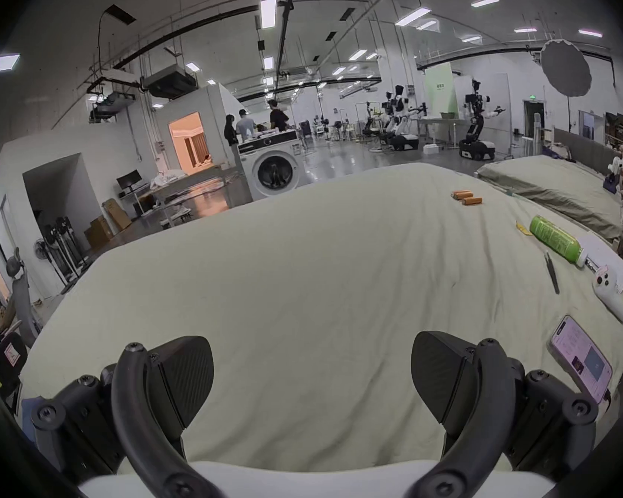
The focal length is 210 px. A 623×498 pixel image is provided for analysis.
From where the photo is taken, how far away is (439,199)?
22.76 inches

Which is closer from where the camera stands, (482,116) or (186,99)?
(482,116)

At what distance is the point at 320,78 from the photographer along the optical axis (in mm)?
6184

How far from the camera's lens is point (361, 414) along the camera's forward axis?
192 millimetres

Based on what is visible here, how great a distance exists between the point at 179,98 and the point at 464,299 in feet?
25.702

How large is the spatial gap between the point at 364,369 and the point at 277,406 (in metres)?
0.121

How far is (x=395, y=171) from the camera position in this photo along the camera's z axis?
91.6cm

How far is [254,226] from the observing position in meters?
0.694

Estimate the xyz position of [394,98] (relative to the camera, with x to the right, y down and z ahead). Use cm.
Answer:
(191.7, -344.3, 380.1)

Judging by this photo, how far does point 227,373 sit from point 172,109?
25.335 ft

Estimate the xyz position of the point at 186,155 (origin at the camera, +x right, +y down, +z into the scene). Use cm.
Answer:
(-435.1, -317.6, 600.4)

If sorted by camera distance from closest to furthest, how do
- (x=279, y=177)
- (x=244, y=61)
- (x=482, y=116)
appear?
(x=279, y=177), (x=482, y=116), (x=244, y=61)

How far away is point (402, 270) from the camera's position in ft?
1.218

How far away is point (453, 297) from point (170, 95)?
7.461 meters

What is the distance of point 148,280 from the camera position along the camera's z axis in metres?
0.533

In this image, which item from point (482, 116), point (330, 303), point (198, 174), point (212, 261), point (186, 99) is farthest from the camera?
point (186, 99)

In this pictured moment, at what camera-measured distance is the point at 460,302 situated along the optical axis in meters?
0.274

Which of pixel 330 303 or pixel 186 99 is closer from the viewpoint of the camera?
pixel 330 303

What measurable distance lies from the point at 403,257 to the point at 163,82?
257.97 inches

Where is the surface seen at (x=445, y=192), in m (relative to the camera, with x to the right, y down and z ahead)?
(0.461, -0.189, 0.613)

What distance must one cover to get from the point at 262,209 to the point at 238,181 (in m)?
4.992

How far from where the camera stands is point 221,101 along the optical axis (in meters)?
5.056

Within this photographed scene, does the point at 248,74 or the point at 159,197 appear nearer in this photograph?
the point at 159,197
